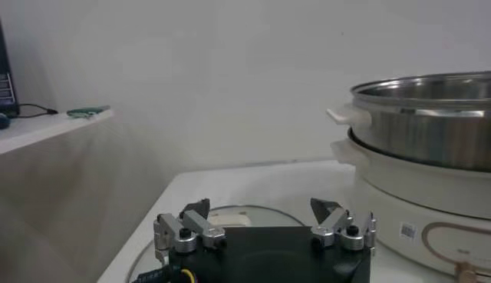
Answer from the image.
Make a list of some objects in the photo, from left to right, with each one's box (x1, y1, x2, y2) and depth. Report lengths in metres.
1. green object: [67, 105, 110, 118]; 0.519 m
2. white electric steamer pot: [328, 72, 491, 282]; 0.274 m

